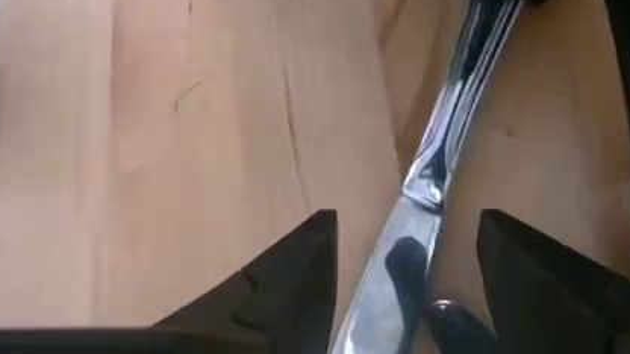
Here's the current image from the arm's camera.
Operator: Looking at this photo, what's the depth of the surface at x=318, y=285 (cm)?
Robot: 8.2 centimetres, roughly.
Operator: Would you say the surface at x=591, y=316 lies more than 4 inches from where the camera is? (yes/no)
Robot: no
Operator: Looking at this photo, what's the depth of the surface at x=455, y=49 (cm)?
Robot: It's 13.0 centimetres away.
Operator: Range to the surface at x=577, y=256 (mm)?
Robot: That's 76 millimetres.
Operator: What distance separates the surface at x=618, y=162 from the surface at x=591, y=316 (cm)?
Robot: Roughly 6.6 centimetres in a straight line.
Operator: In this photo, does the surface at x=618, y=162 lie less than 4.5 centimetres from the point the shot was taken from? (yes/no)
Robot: no
